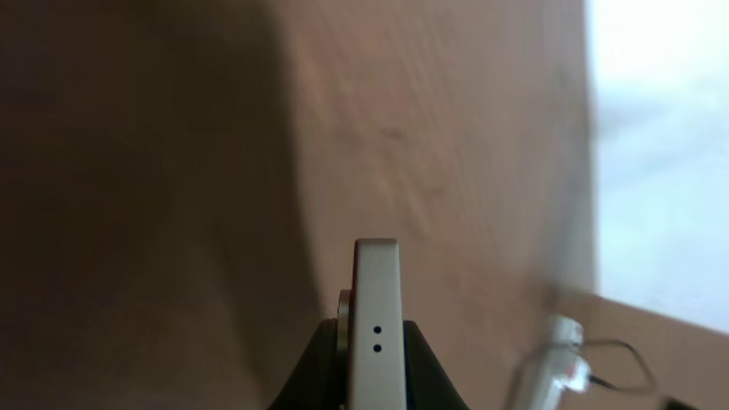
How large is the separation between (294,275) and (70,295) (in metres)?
0.079

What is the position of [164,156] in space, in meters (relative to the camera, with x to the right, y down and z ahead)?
(-0.058, -0.014, 0.120)

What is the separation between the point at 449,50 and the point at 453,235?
124mm

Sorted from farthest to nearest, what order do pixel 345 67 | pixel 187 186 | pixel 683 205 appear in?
pixel 683 205 → pixel 345 67 → pixel 187 186

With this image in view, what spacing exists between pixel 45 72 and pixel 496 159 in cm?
28.8

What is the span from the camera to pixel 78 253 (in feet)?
0.356

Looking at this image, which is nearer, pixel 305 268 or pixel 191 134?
pixel 191 134

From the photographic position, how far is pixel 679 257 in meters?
0.746

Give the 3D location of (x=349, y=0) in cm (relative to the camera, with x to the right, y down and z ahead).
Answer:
(-0.6, -8.2, 16.2)

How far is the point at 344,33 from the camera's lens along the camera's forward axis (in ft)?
0.537

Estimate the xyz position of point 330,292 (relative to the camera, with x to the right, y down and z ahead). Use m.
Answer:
(-0.016, 0.041, 0.194)

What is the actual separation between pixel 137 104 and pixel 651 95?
0.573 meters

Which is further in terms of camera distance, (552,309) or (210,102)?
(552,309)

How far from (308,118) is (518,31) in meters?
0.223

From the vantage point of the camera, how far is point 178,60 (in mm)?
117

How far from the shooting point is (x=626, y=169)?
2.033 feet

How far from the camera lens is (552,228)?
0.527 m

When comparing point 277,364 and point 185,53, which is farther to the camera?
point 277,364

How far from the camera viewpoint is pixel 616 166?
0.625 m

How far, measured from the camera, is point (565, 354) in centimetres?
65.9

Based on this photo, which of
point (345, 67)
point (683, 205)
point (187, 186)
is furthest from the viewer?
point (683, 205)

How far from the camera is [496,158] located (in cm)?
32.0
